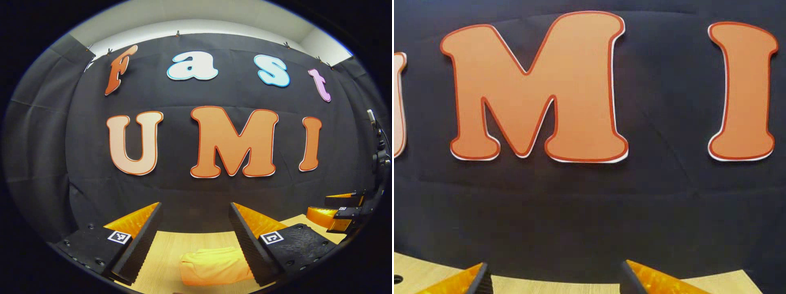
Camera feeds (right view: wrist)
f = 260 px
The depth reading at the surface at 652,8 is 390mm.
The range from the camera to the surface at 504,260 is 542mm.
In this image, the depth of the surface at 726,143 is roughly 431mm.
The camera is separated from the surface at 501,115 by 439mm.
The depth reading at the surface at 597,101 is 425mm.
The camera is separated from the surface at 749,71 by 398mm.
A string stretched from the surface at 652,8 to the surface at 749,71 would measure 224mm.
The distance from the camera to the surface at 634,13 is 394mm.
